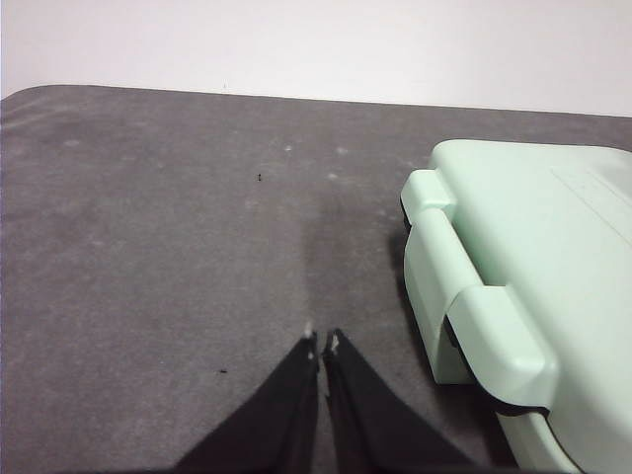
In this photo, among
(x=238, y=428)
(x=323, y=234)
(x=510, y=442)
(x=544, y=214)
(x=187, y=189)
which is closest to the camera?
(x=238, y=428)

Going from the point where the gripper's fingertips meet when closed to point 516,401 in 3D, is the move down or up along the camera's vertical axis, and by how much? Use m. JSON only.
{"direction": "down", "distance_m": 0.035}

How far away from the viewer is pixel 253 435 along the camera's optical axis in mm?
74

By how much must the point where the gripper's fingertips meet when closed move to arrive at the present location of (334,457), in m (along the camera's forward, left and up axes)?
(0.093, -0.004, -0.076)

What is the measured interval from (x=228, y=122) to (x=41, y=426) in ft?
1.411

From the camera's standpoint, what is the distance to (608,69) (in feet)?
2.248

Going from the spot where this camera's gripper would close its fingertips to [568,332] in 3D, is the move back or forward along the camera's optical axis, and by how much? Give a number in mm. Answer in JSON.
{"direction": "forward", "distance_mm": 52}

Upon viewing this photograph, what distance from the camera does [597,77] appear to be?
0.691 m

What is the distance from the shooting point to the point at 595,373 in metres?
0.160

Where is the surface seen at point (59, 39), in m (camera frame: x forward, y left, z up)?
(0.606, 0.355, 0.268)

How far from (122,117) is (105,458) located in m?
0.460

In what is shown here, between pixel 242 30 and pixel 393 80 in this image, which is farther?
pixel 393 80

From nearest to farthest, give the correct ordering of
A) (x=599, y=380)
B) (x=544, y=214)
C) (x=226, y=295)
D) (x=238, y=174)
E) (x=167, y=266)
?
1. (x=599, y=380)
2. (x=544, y=214)
3. (x=226, y=295)
4. (x=167, y=266)
5. (x=238, y=174)

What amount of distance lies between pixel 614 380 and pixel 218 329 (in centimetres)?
20.6

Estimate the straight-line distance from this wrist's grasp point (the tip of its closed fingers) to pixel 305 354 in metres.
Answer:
0.020

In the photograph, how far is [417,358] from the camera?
0.269m

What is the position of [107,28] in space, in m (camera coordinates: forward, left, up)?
(0.603, 0.289, 0.281)

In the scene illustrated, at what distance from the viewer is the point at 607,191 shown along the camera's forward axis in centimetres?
28.0

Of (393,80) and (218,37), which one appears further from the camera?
(393,80)

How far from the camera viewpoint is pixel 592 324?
0.178 metres

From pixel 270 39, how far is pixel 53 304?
477mm

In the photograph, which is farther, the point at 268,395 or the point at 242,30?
the point at 242,30

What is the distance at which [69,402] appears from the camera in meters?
0.229

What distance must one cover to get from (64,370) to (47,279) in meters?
0.086

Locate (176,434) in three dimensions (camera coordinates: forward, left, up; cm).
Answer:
(21.8, 7.1, -9.6)

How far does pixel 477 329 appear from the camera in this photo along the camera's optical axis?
7.55 inches

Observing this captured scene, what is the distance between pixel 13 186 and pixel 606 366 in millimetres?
455
